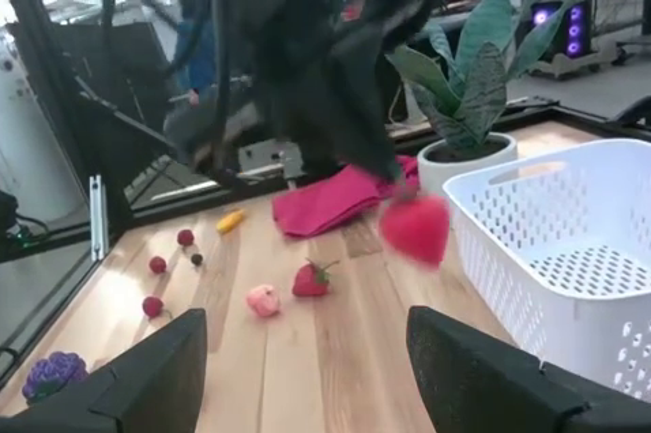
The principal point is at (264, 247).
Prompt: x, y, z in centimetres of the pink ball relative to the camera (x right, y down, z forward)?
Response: -0.3, 4.8, 41.5

